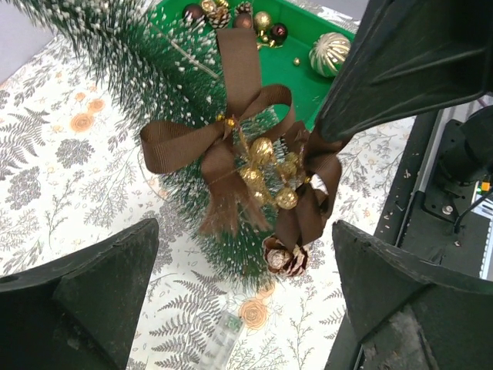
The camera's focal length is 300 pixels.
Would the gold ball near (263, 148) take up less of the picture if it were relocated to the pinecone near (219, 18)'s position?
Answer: yes
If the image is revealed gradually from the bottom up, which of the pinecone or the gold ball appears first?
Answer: the gold ball
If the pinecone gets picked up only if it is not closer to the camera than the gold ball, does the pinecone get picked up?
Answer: yes
